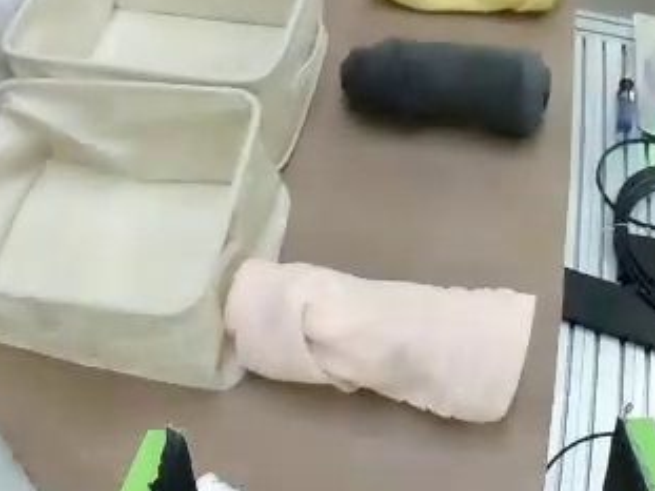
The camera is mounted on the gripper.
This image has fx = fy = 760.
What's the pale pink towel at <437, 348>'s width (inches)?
Around 3.3 inches.
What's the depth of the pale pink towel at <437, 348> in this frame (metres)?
Around 0.569 metres.
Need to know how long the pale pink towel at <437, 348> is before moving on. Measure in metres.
Around 0.236 metres.
